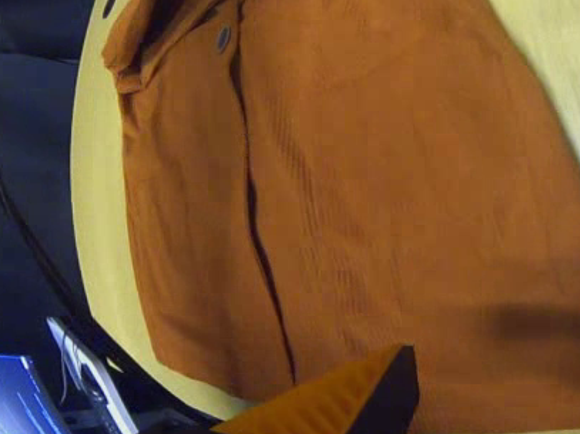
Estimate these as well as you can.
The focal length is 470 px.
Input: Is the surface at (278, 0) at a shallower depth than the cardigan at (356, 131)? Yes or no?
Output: no
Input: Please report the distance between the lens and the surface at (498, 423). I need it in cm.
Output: Maybe 18.7 centimeters.
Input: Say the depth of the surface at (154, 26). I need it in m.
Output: Looks like 0.434 meters.
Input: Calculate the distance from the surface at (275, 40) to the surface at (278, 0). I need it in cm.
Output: That's roughly 3.7 centimeters.
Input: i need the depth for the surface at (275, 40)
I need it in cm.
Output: Approximately 29.6 centimeters.
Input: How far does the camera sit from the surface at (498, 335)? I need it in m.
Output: 0.183 meters.
